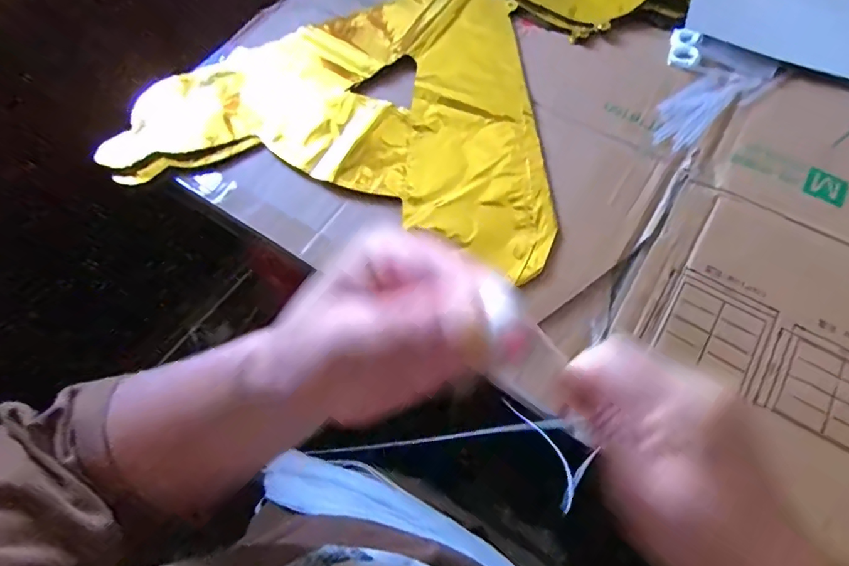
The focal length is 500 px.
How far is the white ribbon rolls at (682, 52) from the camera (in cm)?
50.2
